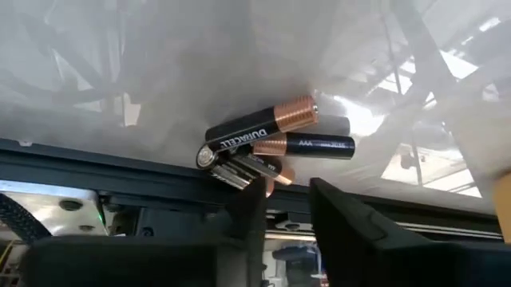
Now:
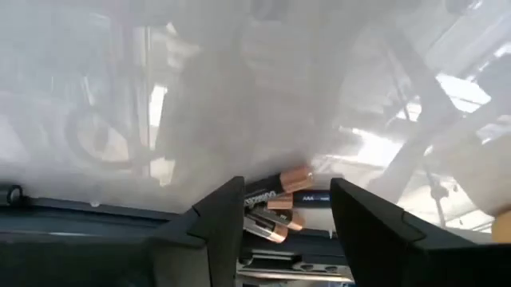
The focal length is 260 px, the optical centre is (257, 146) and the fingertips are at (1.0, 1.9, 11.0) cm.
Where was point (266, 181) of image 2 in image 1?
[254, 118]
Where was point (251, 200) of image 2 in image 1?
[233, 141]
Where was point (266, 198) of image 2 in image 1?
[253, 138]
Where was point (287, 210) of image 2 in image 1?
[278, 157]
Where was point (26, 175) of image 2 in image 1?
out of view
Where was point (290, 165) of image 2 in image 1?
[286, 98]
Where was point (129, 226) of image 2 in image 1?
[71, 173]
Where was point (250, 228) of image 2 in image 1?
[230, 179]
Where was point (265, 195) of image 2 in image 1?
[252, 135]
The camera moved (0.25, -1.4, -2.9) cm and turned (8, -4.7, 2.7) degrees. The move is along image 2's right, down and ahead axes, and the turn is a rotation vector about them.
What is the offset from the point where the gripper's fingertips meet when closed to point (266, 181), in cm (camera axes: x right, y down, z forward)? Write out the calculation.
Match in image 1: (254, 118)
Lens distortion: small
Without the rotation = (254, 118) rotated by (-8, 4.7, -2.7) degrees = (275, 154)
Disparity in y = 154 - 181 = -27 px
Pixels from centre = 154 - 146 = 8 px
Depth = (focal length * move down - pixels from centre * move ahead) / disparity = (260 * (-1.4) - 8 * (-2.9)) / (-27) = (-364 - (-23.2)) / (-27) = -340.8 / (-27) = 12.6 cm
Right of the camera = (x - centre x) * depth / focal length = (266 - 257) * 12.6 / 260 = 0.4 cm
Down from the camera = (y - centre y) * depth / focal length = (181 - 146) * 12.6 / 260 = 1.7 cm
Offset = (right, down, depth) - fingertips = (0.4, 1.7, 12.6) - (1.0, 1.9, 11.0) = (-0.6, -0.2, 1.6) cm
Is that point where the fingertips would close? no
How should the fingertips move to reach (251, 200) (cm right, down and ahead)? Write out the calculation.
Match in image 1: (233, 141)
Lens distortion: small
Without the rotation = (233, 141) rotated by (-8, 4.7, -2.7) degrees = (255, 178)
Disparity in y = 178 - 200 = -22 px
Pixels from centre = 178 - 146 = 32 px
Depth = (focal length * move down - pixels from centre * move ahead) / disparity = (260 * (-1.4) - 32 * (-2.9)) / (-22) = (-364 - (-92.8)) / (-22) = -271.2 / (-22) = 12.3 cm
Right of the camera = (x - centre x) * depth / focal length = (251 - 257) * 12.3 / 260 = -0.3 cm
Down from the camera = (y - centre y) * depth / focal length = (200 - 146) * 12.3 / 260 = 2.6 cm
Offset = (right, down, depth) - fingertips = (-0.3, 2.6, 12.3) - (1.0, 1.9, 11.0) = (-1.3, 0.7, 1.3) cm
Is that point where the fingertips would close? maybe
